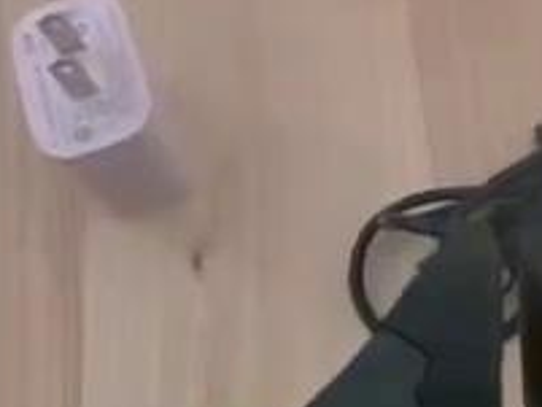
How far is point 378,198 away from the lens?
236 mm

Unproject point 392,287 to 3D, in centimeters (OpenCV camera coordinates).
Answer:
(3.2, 2.1, 22.7)

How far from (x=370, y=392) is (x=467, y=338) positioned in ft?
0.04

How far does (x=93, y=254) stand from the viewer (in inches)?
9.67

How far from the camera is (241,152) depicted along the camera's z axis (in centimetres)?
24.8

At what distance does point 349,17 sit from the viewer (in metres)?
0.26

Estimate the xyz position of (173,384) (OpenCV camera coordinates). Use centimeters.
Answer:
(-2.2, 4.4, 23.0)

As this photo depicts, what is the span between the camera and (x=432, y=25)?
0.827 feet

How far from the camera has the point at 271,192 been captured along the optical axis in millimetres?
243

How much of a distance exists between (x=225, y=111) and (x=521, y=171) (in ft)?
0.28

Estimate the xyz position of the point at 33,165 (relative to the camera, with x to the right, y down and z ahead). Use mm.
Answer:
(-63, -11, 259)

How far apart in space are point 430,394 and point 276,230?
0.17 meters

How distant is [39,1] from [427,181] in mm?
131

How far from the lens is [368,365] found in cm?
7.1

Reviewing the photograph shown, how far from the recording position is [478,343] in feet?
0.24

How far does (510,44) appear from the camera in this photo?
24.5cm
